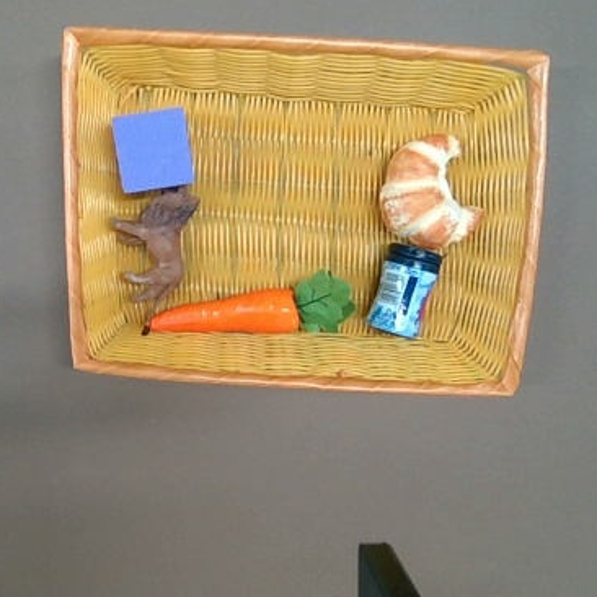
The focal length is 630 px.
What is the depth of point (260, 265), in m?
0.589
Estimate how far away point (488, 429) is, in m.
0.612
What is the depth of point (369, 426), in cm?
61.1
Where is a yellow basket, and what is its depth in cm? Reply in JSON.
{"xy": [299, 119], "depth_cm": 56.5}
